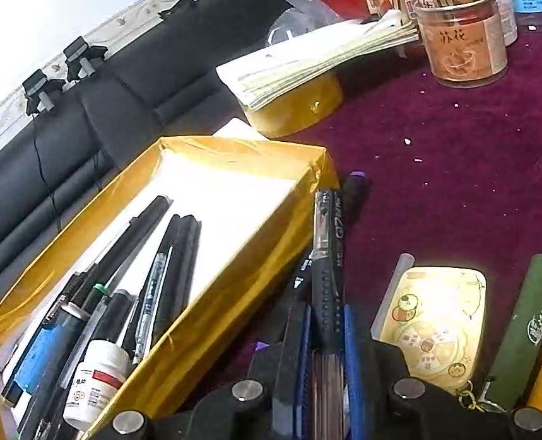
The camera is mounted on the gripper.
1. Depth to the point at <384, 229>, please. Measure in metres.
0.238
2. i need the depth for the gold-edged box near <229, 285>
Measure in metres. Answer "not visible" if you can't see it.
0.211
3. Give a pixel on the gold box, and its distance along the optical axis in metres. Answer "not visible" if you can't see it.
<229, 151>, 0.338 m
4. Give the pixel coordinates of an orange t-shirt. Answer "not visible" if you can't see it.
not visible
